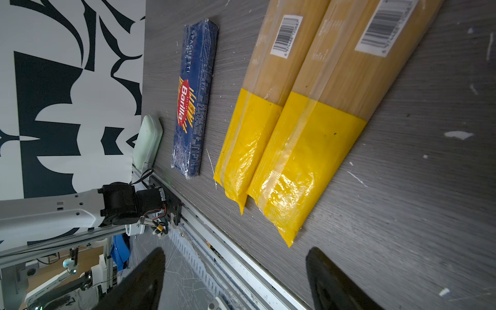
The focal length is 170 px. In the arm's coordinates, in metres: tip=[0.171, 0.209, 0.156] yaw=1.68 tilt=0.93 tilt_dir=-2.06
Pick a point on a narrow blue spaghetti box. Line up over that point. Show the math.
Narrow blue spaghetti box: at (200, 33)
Where the gripper would land: (331, 205)
Error right in the picture: about -0.196 m
Error up in the picture: about 0.253 m
Picture right, in the arm's axes = (cos(yaw), sin(yaw)) = (cos(1.68), sin(1.68)) = (-0.109, 0.994)
Picture up, in the arm's axes = (-sin(yaw), cos(yaw)) = (-0.994, -0.109)
Move = error right * picture right + error up * picture up = -0.196 * (-0.109, 0.994) + 0.253 * (-0.994, -0.109) = (-0.230, -0.222) m
New position = tip + move = (0.171, 0.209) + (-0.230, -0.222) = (-0.059, -0.013) m
Distance to move = sqrt((-0.230)^2 + (-0.222)^2) = 0.320 m
Lined up to begin with (within 0.02 m)? 0.320 >= 0.02, so no
